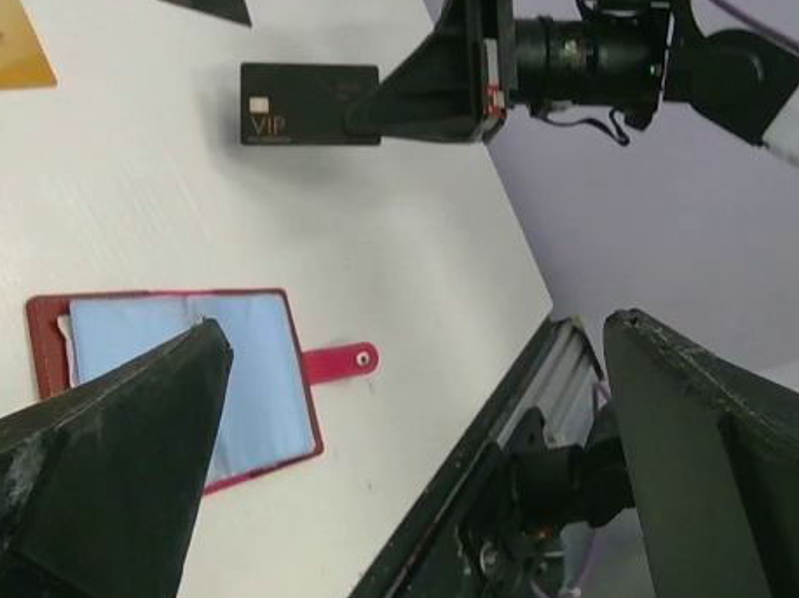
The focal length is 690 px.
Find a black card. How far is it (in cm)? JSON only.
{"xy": [292, 103], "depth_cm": 42.6}
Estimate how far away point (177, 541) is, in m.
0.119
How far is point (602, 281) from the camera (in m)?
0.831
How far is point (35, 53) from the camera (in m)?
0.335
